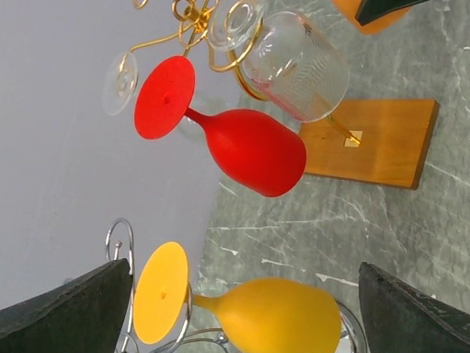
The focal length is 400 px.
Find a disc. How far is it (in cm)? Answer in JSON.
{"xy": [163, 283], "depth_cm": 29.7}
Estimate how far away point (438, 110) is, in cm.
52.9
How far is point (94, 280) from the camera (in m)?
0.119
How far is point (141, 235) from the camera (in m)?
0.702
